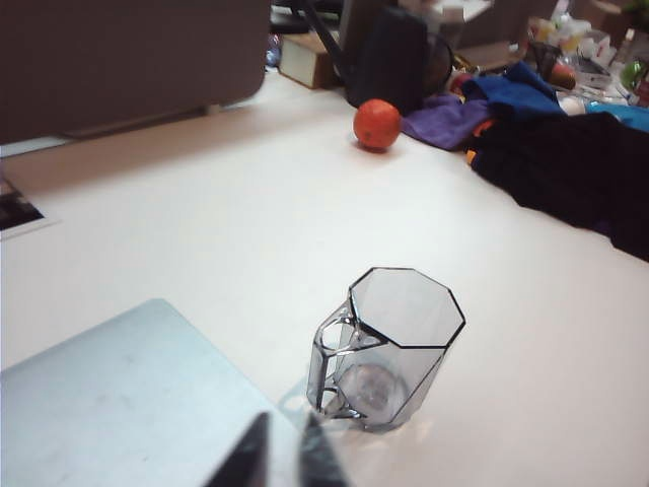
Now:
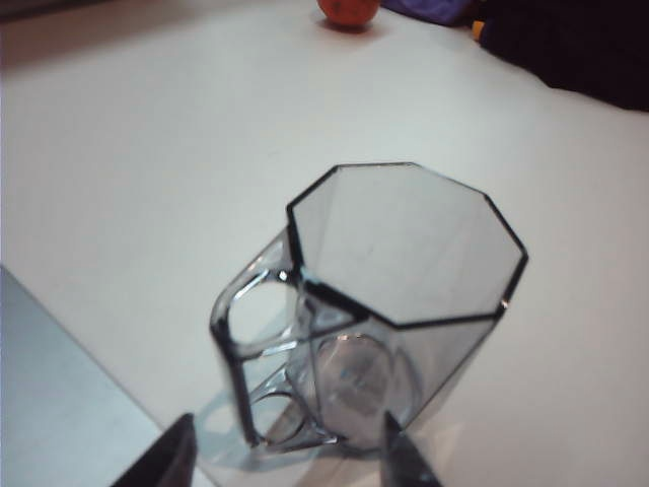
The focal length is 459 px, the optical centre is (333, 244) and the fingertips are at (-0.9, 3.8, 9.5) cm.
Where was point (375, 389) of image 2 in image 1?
[382, 395]
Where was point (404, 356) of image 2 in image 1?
[400, 377]
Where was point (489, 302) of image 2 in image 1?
[444, 342]
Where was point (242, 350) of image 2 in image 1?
[329, 351]
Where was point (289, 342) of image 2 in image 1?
[349, 351]
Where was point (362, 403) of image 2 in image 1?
[374, 403]
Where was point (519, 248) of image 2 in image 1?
[462, 318]
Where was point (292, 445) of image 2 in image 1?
[337, 415]
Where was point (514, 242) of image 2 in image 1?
[460, 315]
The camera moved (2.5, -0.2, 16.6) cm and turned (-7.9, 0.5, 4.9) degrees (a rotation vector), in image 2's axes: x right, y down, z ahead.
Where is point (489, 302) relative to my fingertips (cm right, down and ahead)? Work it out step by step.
In image 1: (444, 342)
Lens distortion: small
With the camera's turn undone = (444, 342) rotated by (7.9, -0.5, -4.9) degrees = (443, 268)
Parallax in x = 443 − 489 = -46 px
Pixels from centre = 443 − 333 = 110 px
Depth = (focal length × move right − pixels from centre × move ahead) ÷ parallax = (459 × 2.5 − 110 × 16.6) ÷ (-46) = (1147.5 − 1826) ÷ (-46) = -678.5 ÷ (-46) = 14.8 cm
Right of the camera = (x − centre x) × depth ÷ focal length = (489 − 333) × 14.8 ÷ 459 = 5.0 cm
Down from the camera = (y − centre y) × depth ÷ focal length = (302 − 244) × 14.8 ÷ 459 = 1.9 cm
From the fingertips = (right, down, depth) − fingertips = (5.0, 1.9, 14.8) − (-0.9, 3.8, 9.5) = (5.9, -1.9, 5.3) cm
Is that point where the fingertips would close? no
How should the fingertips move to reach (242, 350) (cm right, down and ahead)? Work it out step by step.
In image 1: (329, 351)
Lens distortion: small
With the camera's turn undone = (329, 351) rotated by (7.9, -0.5, -4.9) degrees = (331, 286)
Parallax in x = 331 − 242 = 89 px
Pixels from centre = 331 − 333 = -2 px
Depth = (focal length × move right − pixels from centre × move ahead) ÷ parallax = (459 × 2.5 − (-2) × 16.6) ÷ 89 = (1147.5 − (-33.2)) ÷ 89 = 1180.7 ÷ 89 = 13.3 cm
Right of the camera = (x − centre x) × depth ÷ focal length = (242 − 333) × 13.3 ÷ 459 = -2.6 cm
Down from the camera = (y − centre y) × depth ÷ focal length = (350 − 244) × 13.3 ÷ 459 = 3.1 cm
From the fingertips = (right, down, depth) − fingertips = (-2.6, 3.1, 13.3) − (-0.9, 3.8, 9.5) = (-1.7, -0.7, 3.8) cm
Is that point where the fingertips would close? no
